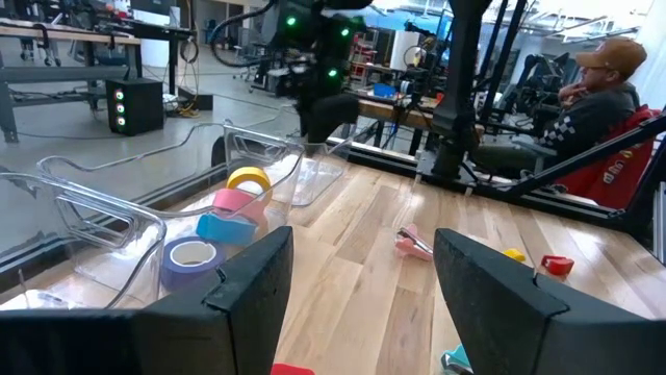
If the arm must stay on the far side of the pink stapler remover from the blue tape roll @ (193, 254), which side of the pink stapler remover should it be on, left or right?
right
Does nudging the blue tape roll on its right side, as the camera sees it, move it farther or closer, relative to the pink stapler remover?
farther
